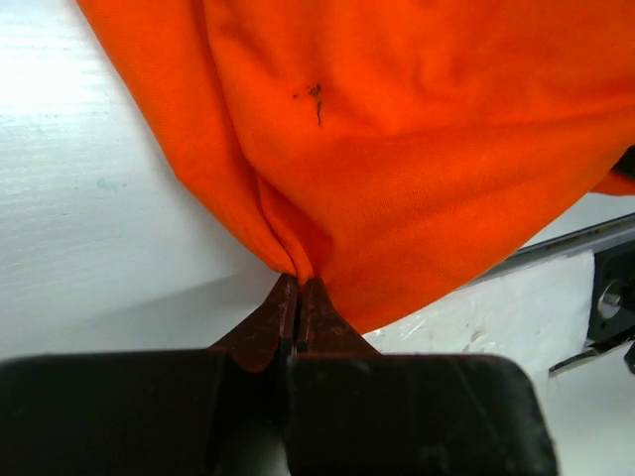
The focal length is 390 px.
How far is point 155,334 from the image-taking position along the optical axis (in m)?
0.154

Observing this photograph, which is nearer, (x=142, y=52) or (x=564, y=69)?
(x=142, y=52)

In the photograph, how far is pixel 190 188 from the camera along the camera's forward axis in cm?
13.9

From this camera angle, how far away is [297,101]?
145mm

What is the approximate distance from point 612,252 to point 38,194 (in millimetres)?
346

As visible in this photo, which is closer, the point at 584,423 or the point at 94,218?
the point at 94,218

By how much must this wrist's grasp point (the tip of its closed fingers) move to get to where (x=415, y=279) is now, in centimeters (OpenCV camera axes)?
(4.2, -0.3, 0.0)

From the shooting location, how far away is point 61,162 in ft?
0.419

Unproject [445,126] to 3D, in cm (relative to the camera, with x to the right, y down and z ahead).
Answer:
(5.1, -4.8, 15.8)

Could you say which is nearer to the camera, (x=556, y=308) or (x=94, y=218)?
(x=94, y=218)

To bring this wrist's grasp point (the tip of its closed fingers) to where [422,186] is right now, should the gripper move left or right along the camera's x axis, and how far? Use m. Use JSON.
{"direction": "right", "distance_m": 0.043}

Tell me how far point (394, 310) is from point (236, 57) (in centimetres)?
11.1

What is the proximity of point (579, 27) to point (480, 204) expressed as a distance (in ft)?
0.264

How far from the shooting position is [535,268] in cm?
25.0

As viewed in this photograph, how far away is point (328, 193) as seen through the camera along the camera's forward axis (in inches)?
5.40

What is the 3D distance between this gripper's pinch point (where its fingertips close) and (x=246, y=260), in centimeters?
3.1

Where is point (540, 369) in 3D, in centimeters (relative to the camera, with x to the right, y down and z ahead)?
(15.9, 9.1, 27.7)

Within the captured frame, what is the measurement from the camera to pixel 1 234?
0.125m

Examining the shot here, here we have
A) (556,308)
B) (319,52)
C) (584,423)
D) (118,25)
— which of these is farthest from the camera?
(584,423)

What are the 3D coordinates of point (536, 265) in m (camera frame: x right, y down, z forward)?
(0.140, 0.014, 0.250)

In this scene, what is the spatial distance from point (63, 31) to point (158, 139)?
4.1 cm

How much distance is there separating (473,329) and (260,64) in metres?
0.190

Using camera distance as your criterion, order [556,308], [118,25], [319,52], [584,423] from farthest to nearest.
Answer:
[584,423], [556,308], [319,52], [118,25]

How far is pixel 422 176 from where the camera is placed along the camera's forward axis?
0.462ft

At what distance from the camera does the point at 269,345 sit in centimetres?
8.3

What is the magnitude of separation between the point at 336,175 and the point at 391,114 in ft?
0.123

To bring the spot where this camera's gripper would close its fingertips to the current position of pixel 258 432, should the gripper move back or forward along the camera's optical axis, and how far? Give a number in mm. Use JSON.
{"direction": "back", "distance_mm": 90}
